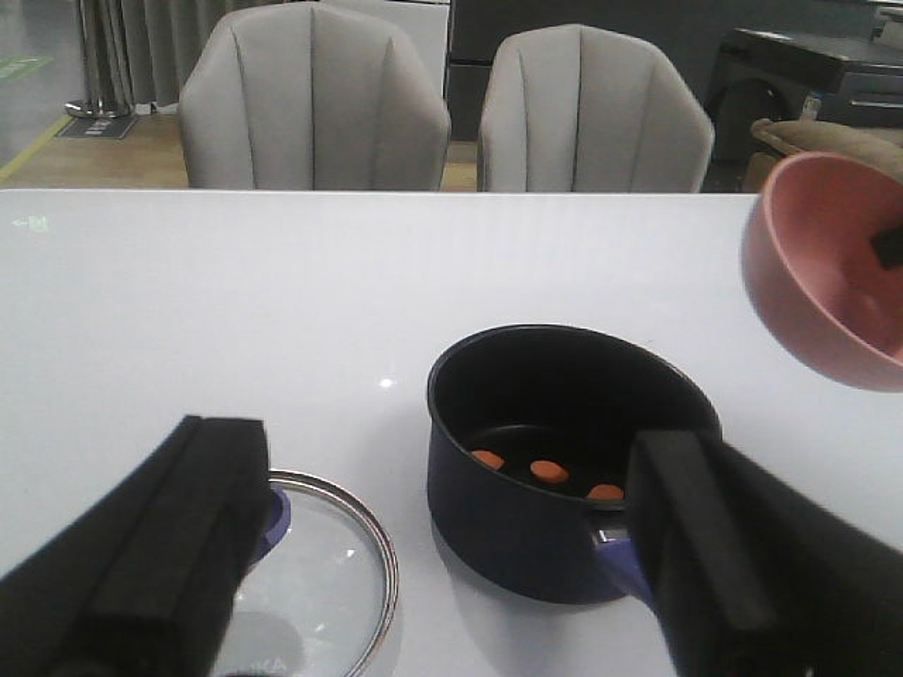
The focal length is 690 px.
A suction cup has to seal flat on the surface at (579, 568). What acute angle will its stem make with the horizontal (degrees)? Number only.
8

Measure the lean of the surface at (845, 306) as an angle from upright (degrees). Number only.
58

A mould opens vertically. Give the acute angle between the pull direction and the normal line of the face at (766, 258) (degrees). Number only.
90

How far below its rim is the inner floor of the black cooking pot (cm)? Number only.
9

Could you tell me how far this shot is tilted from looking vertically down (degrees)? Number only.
58

